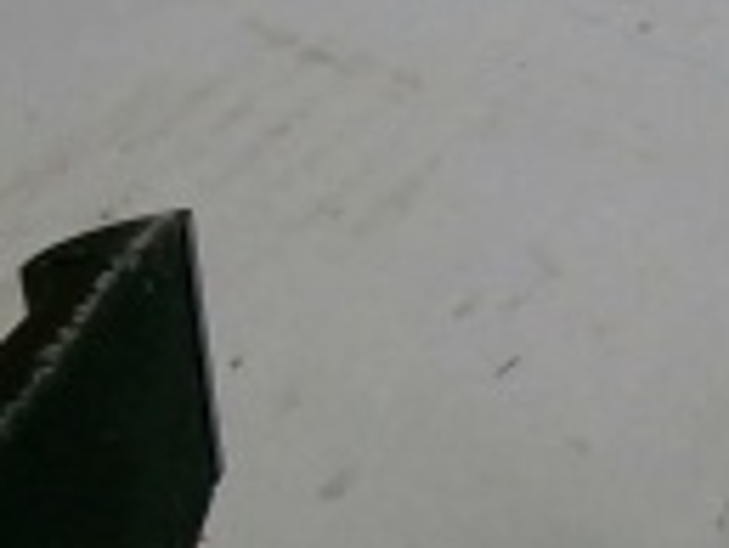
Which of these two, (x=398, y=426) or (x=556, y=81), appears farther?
(x=556, y=81)

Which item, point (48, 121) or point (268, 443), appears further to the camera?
point (48, 121)

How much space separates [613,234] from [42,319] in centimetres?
12.8

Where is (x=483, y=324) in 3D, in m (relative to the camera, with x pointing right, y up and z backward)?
(0.019, -0.008, -0.196)

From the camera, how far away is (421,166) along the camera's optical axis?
0.226m

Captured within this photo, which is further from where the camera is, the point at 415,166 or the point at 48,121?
the point at 48,121

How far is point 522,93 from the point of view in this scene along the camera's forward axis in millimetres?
234

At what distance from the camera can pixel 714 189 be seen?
206 mm

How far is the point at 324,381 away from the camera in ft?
0.639

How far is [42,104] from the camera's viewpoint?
26.4cm

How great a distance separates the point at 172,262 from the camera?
0.353ft

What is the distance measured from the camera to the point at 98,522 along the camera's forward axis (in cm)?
8.9

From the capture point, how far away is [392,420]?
0.611 feet

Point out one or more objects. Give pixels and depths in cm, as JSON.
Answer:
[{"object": "white sheet", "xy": [709, 76], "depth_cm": 22.6}]

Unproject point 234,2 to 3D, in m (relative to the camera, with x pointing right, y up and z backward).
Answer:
(-0.027, 0.058, -0.276)

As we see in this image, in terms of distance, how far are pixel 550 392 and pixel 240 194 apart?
0.250ft

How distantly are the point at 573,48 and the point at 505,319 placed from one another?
7.1 cm

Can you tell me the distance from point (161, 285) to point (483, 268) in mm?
105
